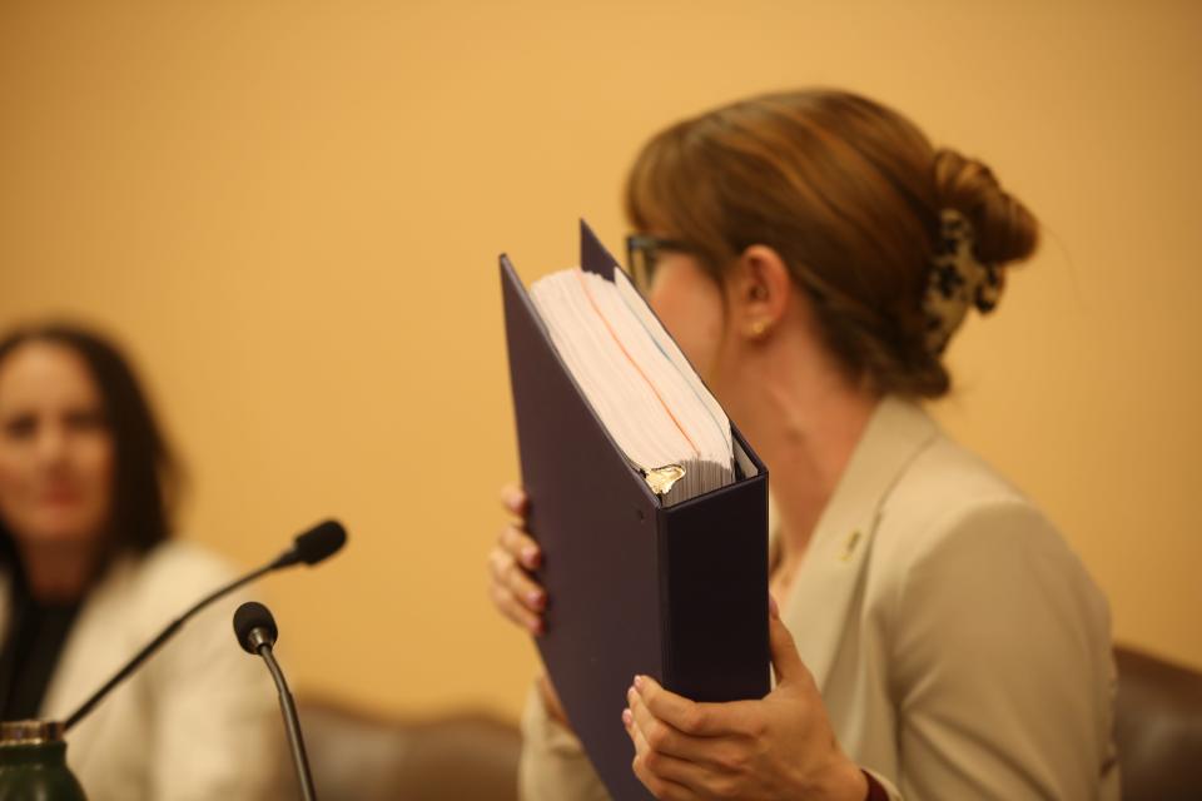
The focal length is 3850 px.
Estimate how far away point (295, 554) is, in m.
2.197
